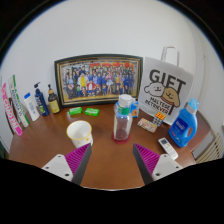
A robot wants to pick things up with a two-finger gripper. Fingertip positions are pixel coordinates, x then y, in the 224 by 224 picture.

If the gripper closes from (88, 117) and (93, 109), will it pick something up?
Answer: Yes

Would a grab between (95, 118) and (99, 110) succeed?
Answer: Yes

